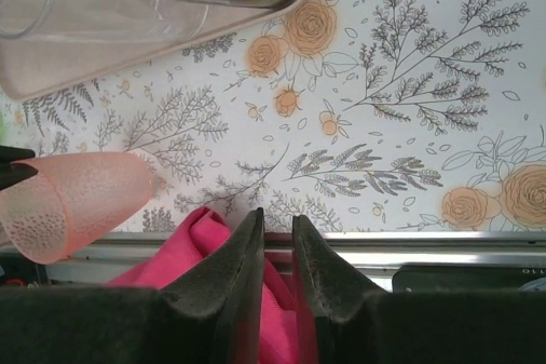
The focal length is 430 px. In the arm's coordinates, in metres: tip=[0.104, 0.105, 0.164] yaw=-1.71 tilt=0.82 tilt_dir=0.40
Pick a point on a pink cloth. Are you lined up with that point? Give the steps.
Pink cloth: pixel (202, 232)
Spot straight below the gripper: (393, 158)
Gap right in the image ≈ -0.130 m
Gap up in the image ≈ -0.062 m
Image right, in the arm's axes = (cos(yaw), sin(yaw)) = (cos(-1.71), sin(-1.71)) = (-0.139, -0.990)
Image up, in the arm's axes = (-sin(yaw), cos(yaw)) = (0.990, -0.139)
Move = gap right × image right + gap up × image up = -0.130 × (-0.139, -0.990) + (-0.062) × (0.990, -0.139) = (-0.043, 0.137) m
Goal = tip + move = (0.104, 0.105) + (-0.043, 0.137) = (0.061, 0.242) m
Length of the move = √((-0.043)² + 0.137²) = 0.144 m
Lined up (within 0.02 m)? 0.144 ≥ 0.02, so no
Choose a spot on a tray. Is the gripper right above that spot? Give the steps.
Tray: pixel (32, 68)
Spot straight below the gripper: (393, 158)
Gap right in the image ≈ -0.373 m
Gap up in the image ≈ 0.064 m
Image right, in the arm's axes = (cos(yaw), sin(yaw)) = (cos(-1.71), sin(-1.71)) = (-0.139, -0.990)
Image up, in the arm's axes = (-sin(yaw), cos(yaw)) = (0.990, -0.139)
Move = gap right × image right + gap up × image up = -0.373 × (-0.139, -0.990) + 0.064 × (0.990, -0.139) = (0.115, 0.360) m
Goal = tip + move = (0.104, 0.105) + (0.115, 0.360) = (0.219, 0.465) m
Length of the move = √(0.115² + 0.360²) = 0.378 m
Lined up (within 0.02 m)? 0.378 ≥ 0.02, so no
